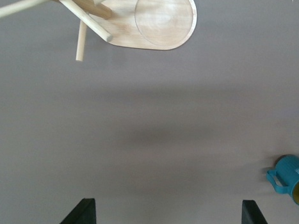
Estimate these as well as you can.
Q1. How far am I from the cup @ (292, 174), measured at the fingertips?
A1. 43.3 cm.

